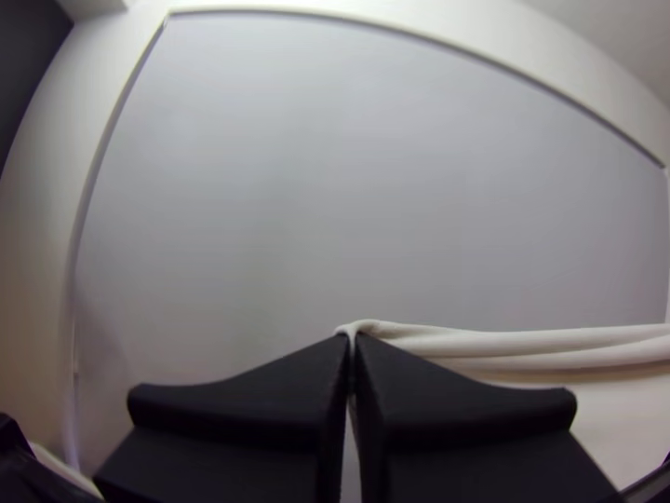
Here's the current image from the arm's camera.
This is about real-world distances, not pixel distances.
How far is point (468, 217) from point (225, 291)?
558mm

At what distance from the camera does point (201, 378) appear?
638mm

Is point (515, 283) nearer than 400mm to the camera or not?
nope

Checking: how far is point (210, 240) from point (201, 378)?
310mm

